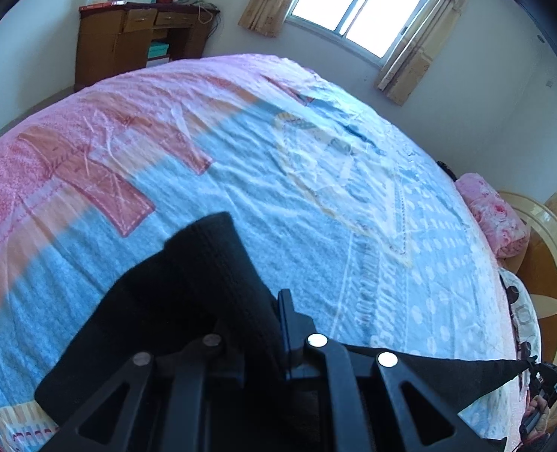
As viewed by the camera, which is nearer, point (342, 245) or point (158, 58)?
point (342, 245)

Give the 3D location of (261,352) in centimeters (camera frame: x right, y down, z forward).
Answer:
(-0.6, 4.6, 7.4)

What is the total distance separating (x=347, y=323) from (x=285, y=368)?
173 millimetres

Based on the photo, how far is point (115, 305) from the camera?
0.376 feet

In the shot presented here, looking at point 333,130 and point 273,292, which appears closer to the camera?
point 273,292

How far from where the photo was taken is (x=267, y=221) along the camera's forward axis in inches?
9.88

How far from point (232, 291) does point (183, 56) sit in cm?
221.5

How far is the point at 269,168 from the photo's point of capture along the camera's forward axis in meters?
0.313

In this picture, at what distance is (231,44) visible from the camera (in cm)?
162.5

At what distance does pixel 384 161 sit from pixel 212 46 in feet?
6.915

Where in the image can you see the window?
(354,16)

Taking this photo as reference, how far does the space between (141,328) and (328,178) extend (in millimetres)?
334

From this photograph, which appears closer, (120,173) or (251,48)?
(120,173)

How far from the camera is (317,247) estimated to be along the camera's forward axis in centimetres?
26.2

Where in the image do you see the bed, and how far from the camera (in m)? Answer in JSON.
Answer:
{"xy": [309, 215], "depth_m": 0.291}

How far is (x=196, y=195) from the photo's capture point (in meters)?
0.225

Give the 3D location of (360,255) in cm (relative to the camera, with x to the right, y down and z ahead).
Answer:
(10.9, 3.8, 28.9)

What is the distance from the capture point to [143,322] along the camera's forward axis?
116 mm

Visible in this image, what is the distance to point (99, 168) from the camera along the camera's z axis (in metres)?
0.178
